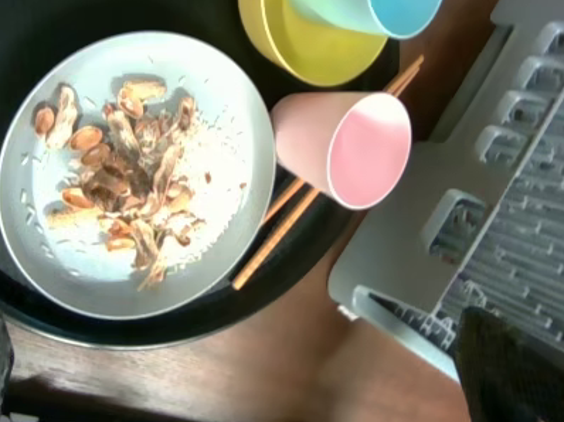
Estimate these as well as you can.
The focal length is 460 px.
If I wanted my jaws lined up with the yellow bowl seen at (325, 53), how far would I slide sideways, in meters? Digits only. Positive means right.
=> +0.065
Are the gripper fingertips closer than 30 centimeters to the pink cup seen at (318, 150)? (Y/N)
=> Y
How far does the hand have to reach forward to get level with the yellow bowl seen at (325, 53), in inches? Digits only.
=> 10.7
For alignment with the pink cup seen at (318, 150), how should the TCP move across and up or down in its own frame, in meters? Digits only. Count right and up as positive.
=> [+0.052, -0.046]
